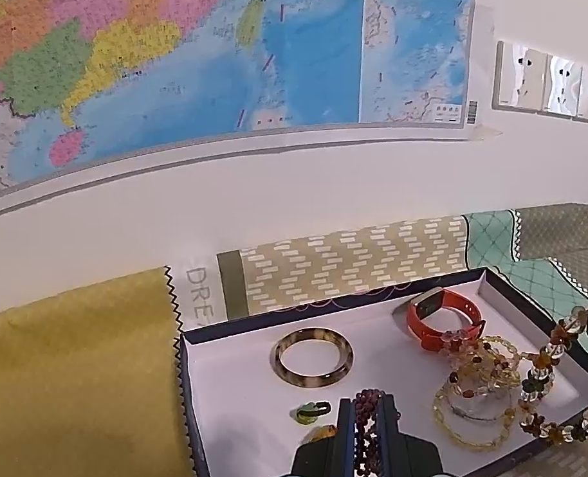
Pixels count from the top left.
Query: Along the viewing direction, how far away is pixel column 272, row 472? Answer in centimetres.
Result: 21.1 centimetres
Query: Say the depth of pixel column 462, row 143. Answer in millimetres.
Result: 427 millimetres
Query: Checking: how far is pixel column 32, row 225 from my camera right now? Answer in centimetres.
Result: 31.8 centimetres
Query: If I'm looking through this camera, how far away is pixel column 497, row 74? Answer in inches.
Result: 15.7 inches
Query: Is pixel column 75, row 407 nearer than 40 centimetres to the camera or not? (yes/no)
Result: yes
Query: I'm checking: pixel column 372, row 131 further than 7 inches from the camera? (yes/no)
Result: yes
